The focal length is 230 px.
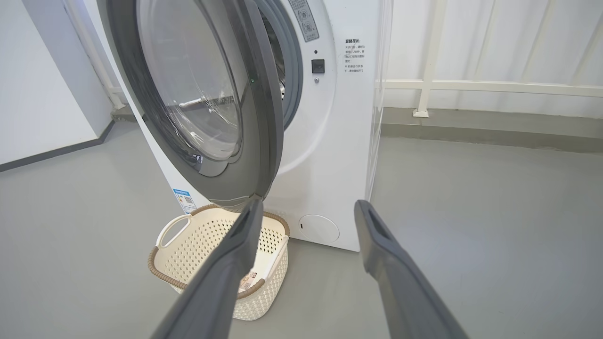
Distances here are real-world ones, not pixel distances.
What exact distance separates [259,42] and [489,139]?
1080 millimetres

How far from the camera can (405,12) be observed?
899mm

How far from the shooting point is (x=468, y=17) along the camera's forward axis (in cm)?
85.7

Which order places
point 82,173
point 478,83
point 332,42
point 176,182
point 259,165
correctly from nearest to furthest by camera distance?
point 259,165
point 332,42
point 176,182
point 478,83
point 82,173

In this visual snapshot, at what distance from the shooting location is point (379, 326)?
17.27 inches

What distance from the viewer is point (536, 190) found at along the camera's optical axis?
699mm

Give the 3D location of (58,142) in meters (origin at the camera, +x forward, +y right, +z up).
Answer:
(1.285, -1.398, 0.141)

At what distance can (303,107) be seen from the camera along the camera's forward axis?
419 mm

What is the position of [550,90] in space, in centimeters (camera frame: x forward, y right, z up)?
(85.4, 97.0, 30.0)

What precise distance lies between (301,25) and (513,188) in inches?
32.32

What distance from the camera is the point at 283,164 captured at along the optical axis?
49.8 centimetres

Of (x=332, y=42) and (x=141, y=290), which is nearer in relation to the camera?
(x=332, y=42)

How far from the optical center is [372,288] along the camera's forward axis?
0.502 metres

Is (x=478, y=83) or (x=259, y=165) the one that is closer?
(x=259, y=165)

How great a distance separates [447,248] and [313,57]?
0.546m

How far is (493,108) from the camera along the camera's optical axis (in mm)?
1029

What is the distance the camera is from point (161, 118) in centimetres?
51.1

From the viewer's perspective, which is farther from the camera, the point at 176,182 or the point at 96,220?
the point at 96,220

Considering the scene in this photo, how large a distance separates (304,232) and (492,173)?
71.1 centimetres

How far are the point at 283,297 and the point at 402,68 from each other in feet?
3.274

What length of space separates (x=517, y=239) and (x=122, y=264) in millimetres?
1048

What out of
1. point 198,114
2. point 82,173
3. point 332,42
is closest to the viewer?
point 332,42

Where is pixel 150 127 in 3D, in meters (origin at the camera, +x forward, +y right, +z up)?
(0.520, -0.339, 0.089)
